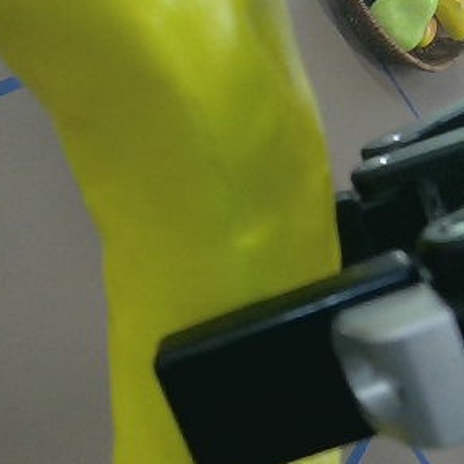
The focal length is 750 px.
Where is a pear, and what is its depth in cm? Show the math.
Location: (401, 13)
Edges: (380, 26), (434, 15)
Size in the image = sqrt((434 - 380)^2 + (26 - 15)^2) = 55 px
Physical size ≈ 6.6 cm
Depth = focal length * physical size / size in the image = 750 * 6.6 / 55 = 90.0 cm
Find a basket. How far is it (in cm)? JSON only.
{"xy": [442, 52], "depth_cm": 101.5}
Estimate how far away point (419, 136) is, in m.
0.157
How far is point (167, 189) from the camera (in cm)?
11.3
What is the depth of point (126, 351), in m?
0.124
